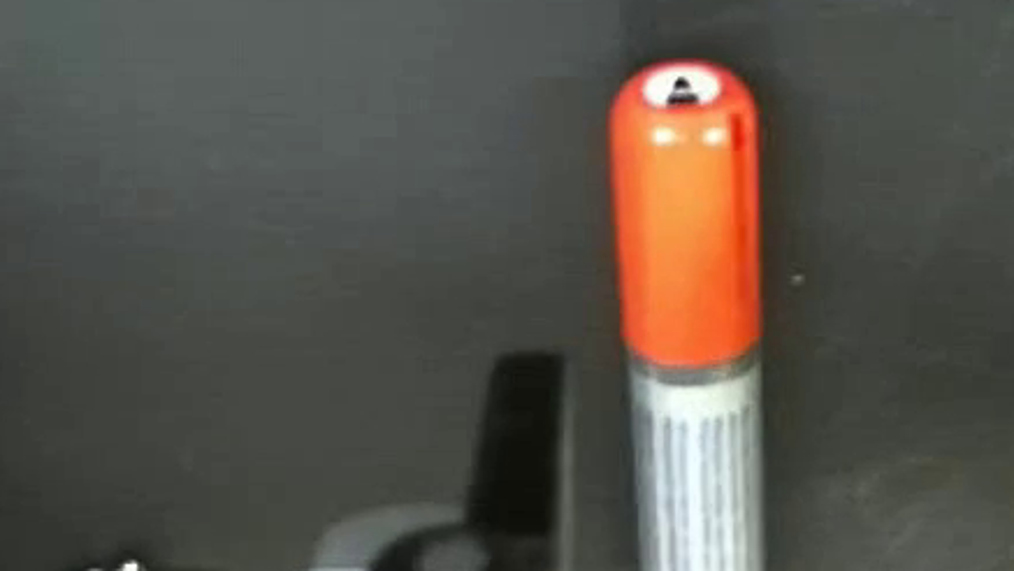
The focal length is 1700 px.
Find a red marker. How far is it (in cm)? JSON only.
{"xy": [685, 205], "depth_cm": 20.7}
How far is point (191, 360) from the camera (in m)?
0.24
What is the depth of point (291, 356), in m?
0.24
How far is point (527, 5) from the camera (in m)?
0.21
